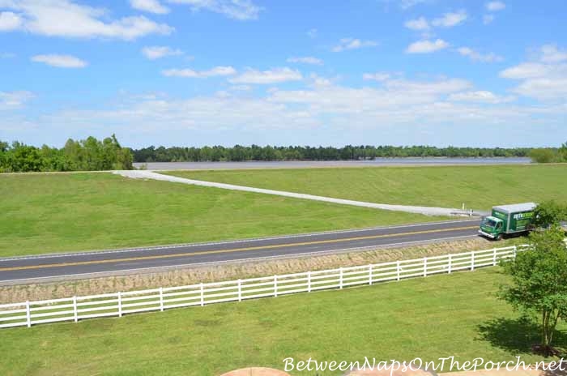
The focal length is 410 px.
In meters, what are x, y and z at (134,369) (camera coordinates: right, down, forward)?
(-5.64, 6.86, 15.63)

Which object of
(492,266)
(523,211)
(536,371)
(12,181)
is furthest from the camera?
(12,181)

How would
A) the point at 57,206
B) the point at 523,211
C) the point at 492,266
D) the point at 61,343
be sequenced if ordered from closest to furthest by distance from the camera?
the point at 61,343, the point at 492,266, the point at 523,211, the point at 57,206

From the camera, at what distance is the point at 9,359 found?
17.1m

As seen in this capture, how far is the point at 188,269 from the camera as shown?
2956cm

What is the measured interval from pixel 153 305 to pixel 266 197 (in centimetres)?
3891

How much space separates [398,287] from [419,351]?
10.3 metres

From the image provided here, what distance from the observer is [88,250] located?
119 feet

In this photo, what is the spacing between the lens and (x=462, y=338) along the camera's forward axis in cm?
1788

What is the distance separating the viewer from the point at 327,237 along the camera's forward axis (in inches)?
1588

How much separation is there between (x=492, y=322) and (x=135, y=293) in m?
18.3

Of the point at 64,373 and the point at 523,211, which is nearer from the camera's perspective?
the point at 64,373

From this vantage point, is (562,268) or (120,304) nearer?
(562,268)

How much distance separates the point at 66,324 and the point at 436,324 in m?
18.4

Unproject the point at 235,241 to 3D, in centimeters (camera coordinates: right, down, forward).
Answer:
(-461, 507, 3959)

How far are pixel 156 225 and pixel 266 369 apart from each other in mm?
39599

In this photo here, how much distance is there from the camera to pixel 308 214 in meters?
52.8

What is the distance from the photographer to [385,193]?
7062 cm

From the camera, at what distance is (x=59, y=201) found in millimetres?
58000

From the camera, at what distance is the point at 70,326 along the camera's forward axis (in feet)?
68.8

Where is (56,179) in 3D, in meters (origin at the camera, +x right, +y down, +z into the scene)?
(-39.14, -1.47, 71.38)

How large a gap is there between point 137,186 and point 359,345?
56834 mm

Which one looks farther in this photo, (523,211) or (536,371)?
(523,211)
